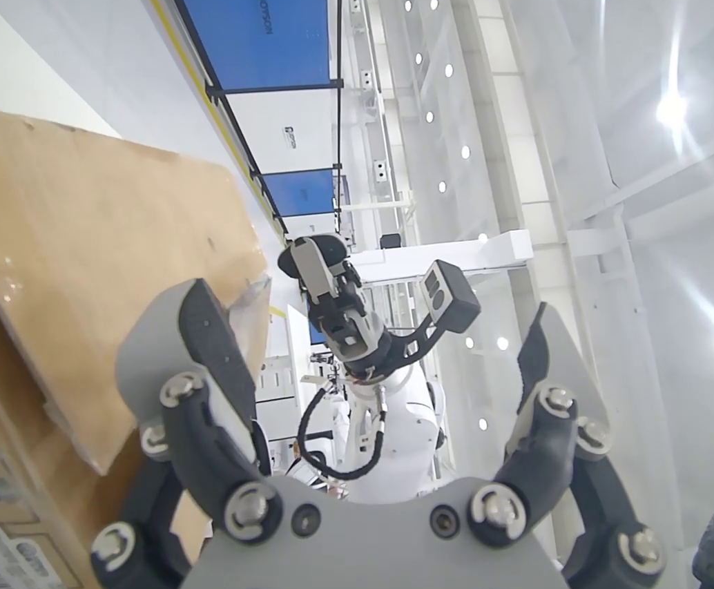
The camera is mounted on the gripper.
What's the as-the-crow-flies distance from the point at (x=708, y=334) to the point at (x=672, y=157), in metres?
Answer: 2.132 m
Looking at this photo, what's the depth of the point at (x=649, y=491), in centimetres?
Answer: 411.0 cm
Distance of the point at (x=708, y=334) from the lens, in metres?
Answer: 3.379 m
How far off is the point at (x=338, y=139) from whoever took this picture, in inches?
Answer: 137.6 in
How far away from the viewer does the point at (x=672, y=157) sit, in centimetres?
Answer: 344.8 cm
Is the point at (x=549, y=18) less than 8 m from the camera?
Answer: yes
